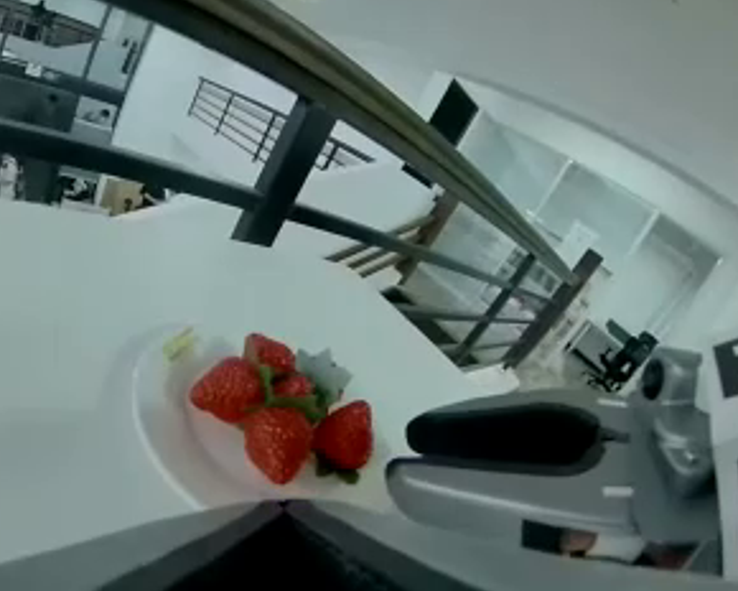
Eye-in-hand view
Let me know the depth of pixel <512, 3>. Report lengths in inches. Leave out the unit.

126.8

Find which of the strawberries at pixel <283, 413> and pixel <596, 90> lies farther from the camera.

pixel <596, 90>

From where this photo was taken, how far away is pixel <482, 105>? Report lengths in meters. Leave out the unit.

5.041

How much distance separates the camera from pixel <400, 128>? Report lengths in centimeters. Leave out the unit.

63.6

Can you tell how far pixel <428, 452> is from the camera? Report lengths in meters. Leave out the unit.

0.206

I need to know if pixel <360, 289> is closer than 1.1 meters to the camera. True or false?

true

